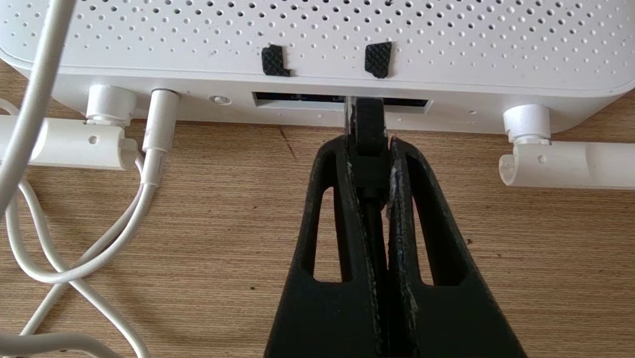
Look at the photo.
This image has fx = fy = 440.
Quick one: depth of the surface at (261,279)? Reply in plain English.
The camera is 140 millimetres from the surface at (261,279).
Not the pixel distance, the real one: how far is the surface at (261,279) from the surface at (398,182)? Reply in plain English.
They're about 59 millimetres apart.
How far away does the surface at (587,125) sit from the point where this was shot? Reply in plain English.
That's 155 millimetres.
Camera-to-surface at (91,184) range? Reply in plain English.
I'd estimate 150 millimetres.
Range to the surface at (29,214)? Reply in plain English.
147 millimetres, roughly.
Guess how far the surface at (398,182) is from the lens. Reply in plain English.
Maybe 107 millimetres.
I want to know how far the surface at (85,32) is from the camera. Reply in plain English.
About 127 millimetres.
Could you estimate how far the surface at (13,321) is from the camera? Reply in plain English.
The depth is 139 millimetres.
